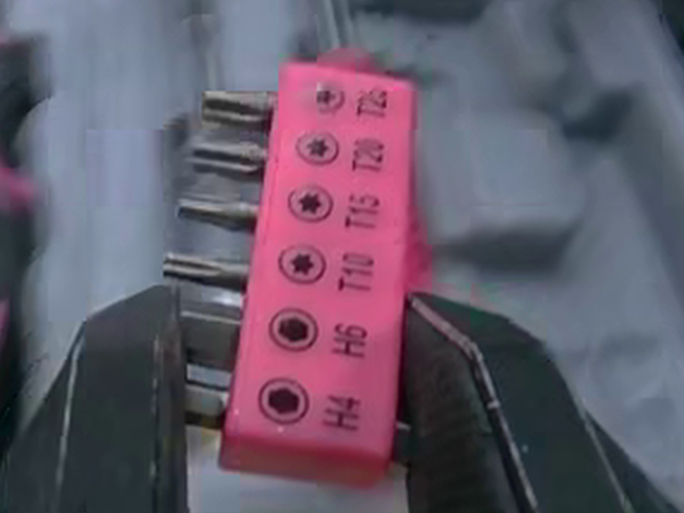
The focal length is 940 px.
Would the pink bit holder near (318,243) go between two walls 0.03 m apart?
Yes
